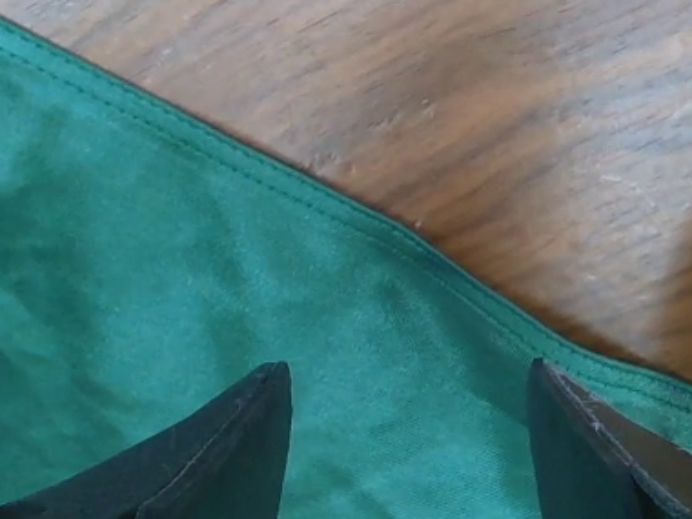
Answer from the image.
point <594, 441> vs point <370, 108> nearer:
Point <594, 441>.
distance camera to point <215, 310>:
18.7 cm.
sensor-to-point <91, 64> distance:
17.0 cm.
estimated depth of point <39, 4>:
16.8 cm.
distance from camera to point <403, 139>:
16.6 cm.
